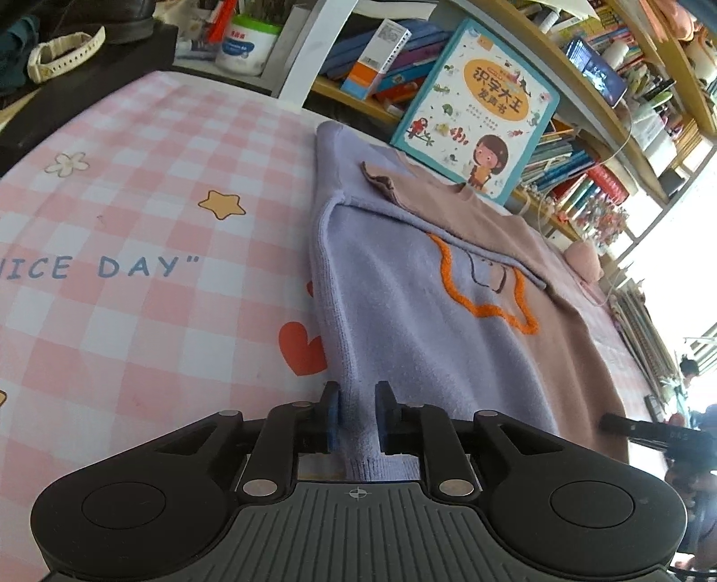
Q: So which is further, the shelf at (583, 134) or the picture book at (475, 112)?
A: The shelf is the farther one.
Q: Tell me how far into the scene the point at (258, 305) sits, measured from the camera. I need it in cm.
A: Roughly 18.4 centimetres from the viewpoint.
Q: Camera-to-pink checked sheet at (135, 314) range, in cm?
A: 14.1 centimetres, roughly.
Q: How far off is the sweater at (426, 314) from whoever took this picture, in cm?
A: Maybe 24.2 centimetres.
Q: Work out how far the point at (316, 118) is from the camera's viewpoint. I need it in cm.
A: Somewhere near 42.6 centimetres.
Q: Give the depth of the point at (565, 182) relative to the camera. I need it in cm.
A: Looks like 65.8 centimetres.
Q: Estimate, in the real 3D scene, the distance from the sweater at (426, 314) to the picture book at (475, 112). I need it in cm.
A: Around 43.0 centimetres, point to point.
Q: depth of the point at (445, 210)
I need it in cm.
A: 35.9 centimetres, roughly.
